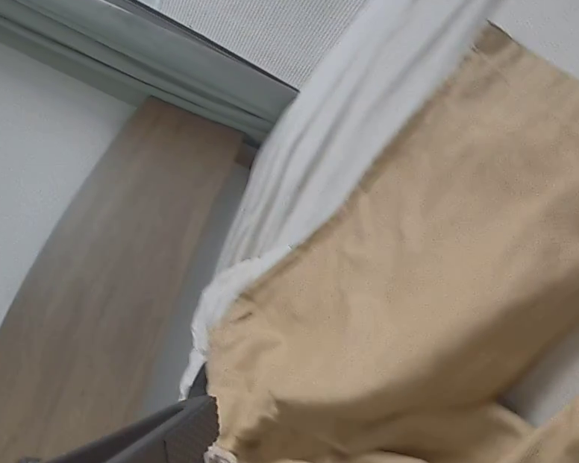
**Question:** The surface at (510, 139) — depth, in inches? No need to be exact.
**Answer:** 8 inches

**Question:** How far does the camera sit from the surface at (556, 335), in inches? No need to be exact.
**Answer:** 5 inches

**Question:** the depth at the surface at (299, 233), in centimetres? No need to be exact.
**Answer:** 55 centimetres

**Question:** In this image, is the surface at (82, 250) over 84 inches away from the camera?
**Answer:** nope

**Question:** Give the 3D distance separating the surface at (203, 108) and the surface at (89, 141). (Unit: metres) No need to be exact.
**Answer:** 0.41 metres

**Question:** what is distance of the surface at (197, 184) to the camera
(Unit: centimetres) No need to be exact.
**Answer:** 130 centimetres

